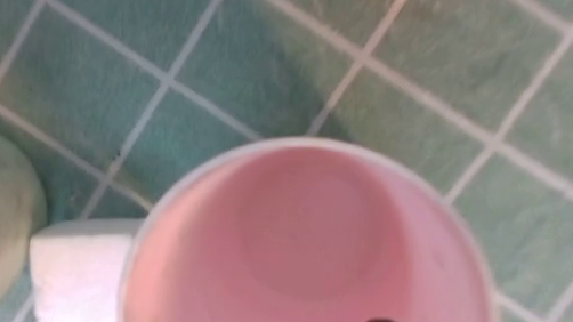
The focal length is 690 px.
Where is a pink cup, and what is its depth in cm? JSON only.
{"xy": [290, 241], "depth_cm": 22.8}
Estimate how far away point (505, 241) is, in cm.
24.8
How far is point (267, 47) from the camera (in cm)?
22.8
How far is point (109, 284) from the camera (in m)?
0.213
